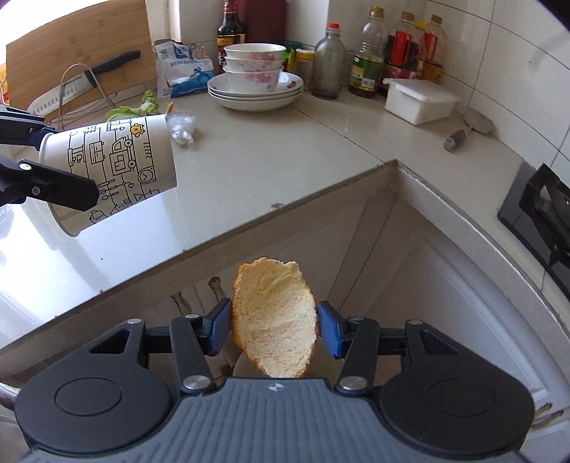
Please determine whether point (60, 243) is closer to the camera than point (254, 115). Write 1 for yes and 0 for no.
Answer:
1
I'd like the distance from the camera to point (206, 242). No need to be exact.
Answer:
Estimated at 242 mm.
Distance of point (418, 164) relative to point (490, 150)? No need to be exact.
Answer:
It's about 333 mm.
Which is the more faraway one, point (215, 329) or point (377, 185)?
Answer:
It would be point (377, 185).
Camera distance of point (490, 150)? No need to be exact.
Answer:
It's 459 mm away.
